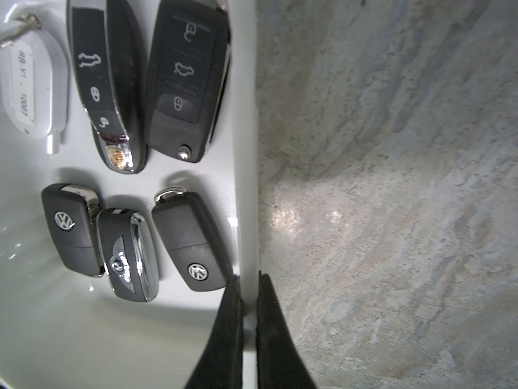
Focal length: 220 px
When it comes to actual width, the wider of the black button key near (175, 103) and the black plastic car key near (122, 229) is the black plastic car key.
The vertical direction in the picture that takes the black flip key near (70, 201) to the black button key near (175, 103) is up.
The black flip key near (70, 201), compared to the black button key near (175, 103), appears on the left side in the image.
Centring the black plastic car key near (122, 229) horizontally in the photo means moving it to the right.
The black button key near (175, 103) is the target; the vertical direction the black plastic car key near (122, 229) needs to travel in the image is up.
